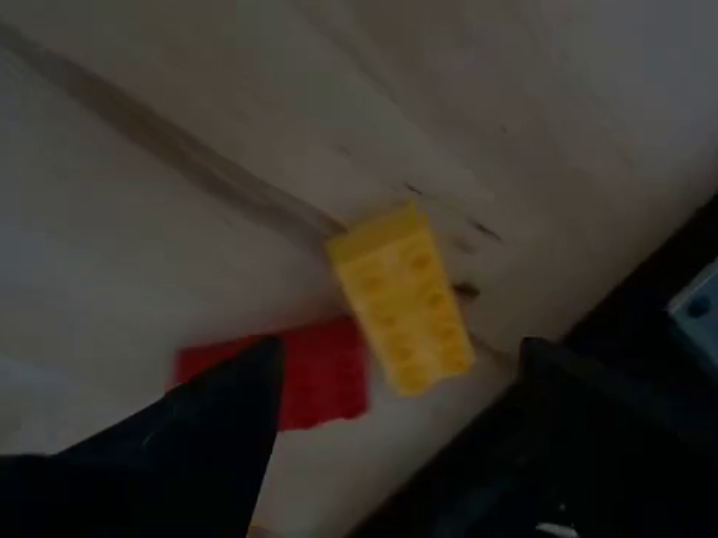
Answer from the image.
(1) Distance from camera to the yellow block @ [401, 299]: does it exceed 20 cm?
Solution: no
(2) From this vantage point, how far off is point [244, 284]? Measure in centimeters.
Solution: roughly 16.5 cm
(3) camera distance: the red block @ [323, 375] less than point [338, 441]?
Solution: yes
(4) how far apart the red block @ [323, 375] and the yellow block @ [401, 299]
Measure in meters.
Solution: roughly 0.039 m
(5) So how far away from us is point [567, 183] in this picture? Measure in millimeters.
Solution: roughly 176 mm
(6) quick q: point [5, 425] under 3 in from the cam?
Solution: no
